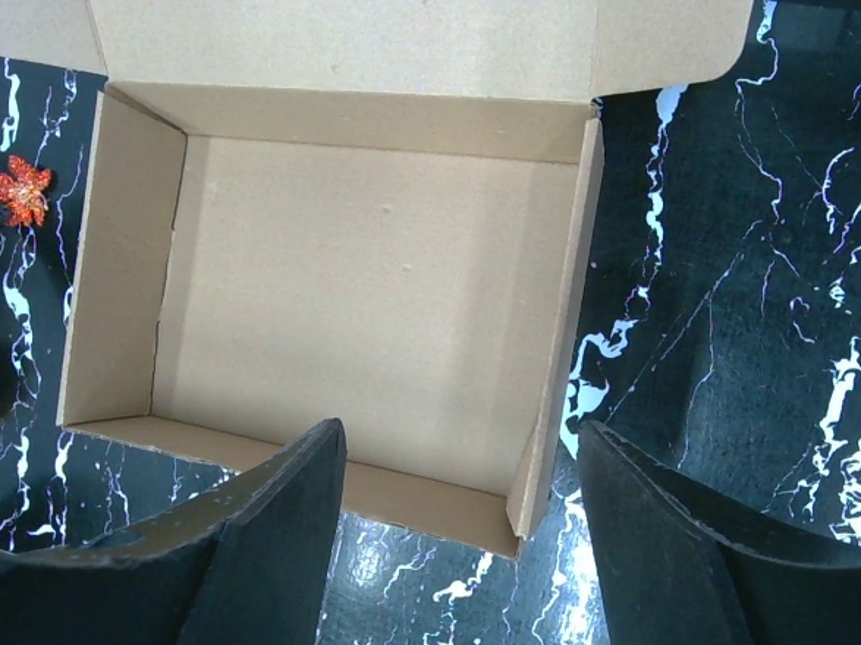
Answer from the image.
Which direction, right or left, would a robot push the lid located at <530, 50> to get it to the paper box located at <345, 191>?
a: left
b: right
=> a: left
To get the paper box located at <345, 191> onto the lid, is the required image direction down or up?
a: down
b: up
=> b: up
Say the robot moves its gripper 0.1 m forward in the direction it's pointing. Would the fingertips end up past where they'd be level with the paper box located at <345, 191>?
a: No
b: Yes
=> a: No
